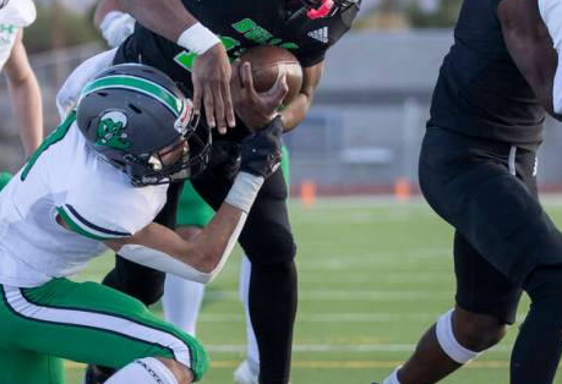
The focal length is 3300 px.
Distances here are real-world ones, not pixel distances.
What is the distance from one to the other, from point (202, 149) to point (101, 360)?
29.0 inches

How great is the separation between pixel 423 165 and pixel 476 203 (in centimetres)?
60

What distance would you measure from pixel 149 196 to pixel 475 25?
1.23 m

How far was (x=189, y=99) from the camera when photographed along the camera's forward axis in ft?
31.6

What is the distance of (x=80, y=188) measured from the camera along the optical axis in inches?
354

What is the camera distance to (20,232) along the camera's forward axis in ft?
30.8

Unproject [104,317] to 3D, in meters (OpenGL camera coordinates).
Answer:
(-0.50, -0.35, -9.30)

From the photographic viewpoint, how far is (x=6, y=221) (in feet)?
31.1

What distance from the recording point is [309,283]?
2618 centimetres

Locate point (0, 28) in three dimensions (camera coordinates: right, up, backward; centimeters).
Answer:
(-101, 59, -1193)

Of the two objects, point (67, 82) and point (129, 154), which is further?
point (67, 82)

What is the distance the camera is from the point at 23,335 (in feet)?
30.7

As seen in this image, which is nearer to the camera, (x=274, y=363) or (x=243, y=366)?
(x=274, y=363)

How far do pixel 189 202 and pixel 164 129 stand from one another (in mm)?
4649

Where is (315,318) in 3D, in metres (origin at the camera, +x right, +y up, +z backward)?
(0.22, -0.81, -21.07)

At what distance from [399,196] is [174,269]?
50.0 meters

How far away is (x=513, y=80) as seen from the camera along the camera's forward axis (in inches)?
384

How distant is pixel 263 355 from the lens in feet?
35.1

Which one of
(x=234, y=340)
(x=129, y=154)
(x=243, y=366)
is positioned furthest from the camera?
(x=234, y=340)

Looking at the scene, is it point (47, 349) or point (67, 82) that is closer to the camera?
point (47, 349)

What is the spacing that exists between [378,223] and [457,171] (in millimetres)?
33237

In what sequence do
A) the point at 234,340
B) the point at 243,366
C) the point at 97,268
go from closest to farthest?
the point at 243,366 < the point at 234,340 < the point at 97,268

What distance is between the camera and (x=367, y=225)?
4194cm
